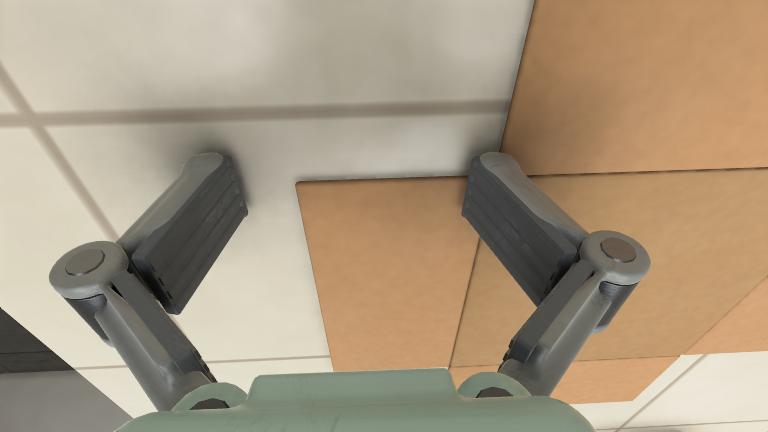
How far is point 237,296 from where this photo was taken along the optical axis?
0.579 feet

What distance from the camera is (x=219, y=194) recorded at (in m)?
0.12

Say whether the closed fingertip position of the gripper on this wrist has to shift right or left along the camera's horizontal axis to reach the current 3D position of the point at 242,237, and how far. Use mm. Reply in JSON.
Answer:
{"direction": "left", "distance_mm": 46}

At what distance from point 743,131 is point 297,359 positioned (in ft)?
0.71

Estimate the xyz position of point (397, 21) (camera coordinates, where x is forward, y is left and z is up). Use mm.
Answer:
(100, -3, 50)

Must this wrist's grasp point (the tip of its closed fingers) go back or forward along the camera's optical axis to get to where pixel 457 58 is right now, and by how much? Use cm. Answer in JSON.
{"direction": "back", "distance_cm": 2.8}

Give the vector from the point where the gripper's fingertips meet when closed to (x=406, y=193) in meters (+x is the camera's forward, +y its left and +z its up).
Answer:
(0.000, -0.017, -0.007)

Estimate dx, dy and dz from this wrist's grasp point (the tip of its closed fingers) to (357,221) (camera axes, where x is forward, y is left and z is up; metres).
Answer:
(0.008, 0.001, -0.016)

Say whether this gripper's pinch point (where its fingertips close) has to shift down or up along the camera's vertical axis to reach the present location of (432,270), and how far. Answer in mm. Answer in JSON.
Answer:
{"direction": "down", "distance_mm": 37}

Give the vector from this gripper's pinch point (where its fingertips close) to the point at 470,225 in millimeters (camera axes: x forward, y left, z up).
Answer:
(13, -42, -18)

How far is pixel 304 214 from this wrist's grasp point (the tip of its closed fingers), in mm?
25

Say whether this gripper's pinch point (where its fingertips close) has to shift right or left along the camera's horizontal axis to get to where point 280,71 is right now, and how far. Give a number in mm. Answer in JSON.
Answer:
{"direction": "left", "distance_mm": 20}

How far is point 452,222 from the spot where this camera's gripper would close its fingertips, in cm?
4.0

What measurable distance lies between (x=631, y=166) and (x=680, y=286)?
9.0 centimetres

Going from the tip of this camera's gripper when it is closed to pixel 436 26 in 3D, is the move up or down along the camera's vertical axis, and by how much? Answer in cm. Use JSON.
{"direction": "up", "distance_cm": 3.5}

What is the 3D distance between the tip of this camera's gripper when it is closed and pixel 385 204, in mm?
14

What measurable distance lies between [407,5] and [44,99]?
104mm

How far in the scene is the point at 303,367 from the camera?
0.742ft

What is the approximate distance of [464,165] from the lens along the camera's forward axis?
13.2 cm

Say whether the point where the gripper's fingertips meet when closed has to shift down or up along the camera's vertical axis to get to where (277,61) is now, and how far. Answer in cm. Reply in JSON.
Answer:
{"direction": "up", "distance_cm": 2.7}
